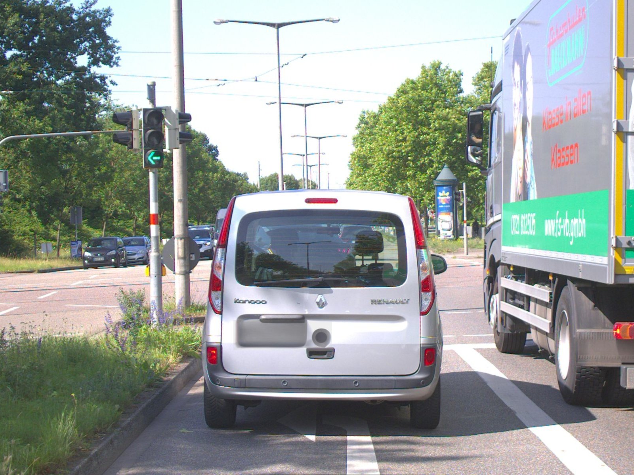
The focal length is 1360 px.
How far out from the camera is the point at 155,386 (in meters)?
11.3

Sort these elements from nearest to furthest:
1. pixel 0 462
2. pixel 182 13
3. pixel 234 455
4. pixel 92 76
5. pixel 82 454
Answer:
pixel 0 462, pixel 82 454, pixel 234 455, pixel 182 13, pixel 92 76

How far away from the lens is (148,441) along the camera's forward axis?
9.75 m

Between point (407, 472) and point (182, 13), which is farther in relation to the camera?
point (182, 13)

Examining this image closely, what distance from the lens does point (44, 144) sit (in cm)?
6535

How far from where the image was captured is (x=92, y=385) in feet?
35.3

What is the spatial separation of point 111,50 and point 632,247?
6518 centimetres

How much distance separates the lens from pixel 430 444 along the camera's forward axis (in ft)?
31.2

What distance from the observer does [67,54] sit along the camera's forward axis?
71.1 meters

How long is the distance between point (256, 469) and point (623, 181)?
3.14 m

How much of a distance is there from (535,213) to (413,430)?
4436 millimetres

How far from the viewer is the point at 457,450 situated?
9.42 m

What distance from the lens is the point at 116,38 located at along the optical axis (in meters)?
72.5

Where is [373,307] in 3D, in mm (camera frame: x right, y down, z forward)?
(384, 473, 9263)

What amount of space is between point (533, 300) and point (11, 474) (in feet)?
29.5

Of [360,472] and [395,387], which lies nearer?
[360,472]

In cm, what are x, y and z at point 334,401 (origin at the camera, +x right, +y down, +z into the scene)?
(12, 110, 919)

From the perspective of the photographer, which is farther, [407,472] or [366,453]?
[366,453]

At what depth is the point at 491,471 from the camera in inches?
343

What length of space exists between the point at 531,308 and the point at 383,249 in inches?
183

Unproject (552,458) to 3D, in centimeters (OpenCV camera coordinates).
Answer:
(156, 146, 898)

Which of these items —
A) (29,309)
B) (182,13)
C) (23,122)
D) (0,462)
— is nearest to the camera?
(0,462)

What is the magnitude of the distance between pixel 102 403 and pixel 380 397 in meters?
2.07
